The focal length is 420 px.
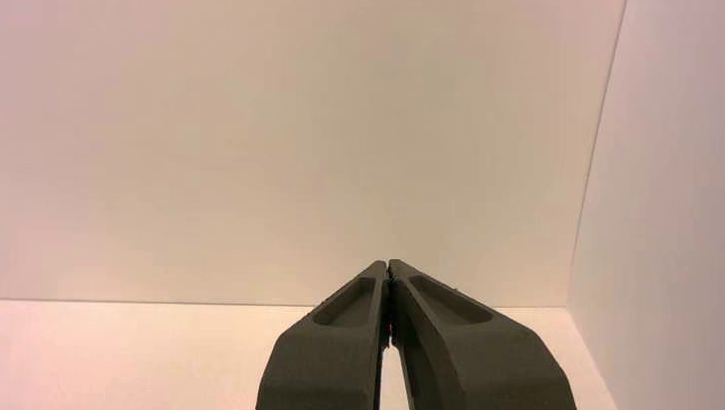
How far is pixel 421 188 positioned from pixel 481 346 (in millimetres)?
531

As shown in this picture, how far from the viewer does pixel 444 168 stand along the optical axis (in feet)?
1.933

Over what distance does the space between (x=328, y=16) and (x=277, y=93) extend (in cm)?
11.8

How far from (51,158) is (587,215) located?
782mm

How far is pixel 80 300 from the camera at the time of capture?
0.720 metres

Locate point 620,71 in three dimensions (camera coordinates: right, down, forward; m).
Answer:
(0.318, -0.165, 0.519)

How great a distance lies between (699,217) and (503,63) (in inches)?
10.81

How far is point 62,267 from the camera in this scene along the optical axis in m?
0.695

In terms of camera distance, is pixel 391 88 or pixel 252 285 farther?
pixel 252 285

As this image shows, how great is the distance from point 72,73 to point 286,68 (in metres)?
0.292

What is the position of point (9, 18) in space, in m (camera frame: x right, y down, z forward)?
(-0.455, -0.241, 0.539)

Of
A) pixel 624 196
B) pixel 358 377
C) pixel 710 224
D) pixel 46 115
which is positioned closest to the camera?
pixel 358 377

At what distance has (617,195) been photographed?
52.3cm

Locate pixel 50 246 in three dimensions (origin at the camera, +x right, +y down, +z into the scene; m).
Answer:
(-0.508, 0.068, 0.680)

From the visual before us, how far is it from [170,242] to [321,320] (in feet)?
2.113

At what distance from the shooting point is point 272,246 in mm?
655

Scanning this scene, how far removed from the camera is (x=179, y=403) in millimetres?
531

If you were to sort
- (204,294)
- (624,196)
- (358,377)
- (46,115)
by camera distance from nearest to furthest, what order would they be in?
(358,377), (624,196), (46,115), (204,294)

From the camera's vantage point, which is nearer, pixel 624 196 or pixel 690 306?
pixel 690 306

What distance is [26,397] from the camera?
1.784 ft

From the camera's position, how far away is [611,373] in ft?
1.737

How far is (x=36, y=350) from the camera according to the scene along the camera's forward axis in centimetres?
61.7

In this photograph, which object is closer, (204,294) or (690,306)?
(690,306)
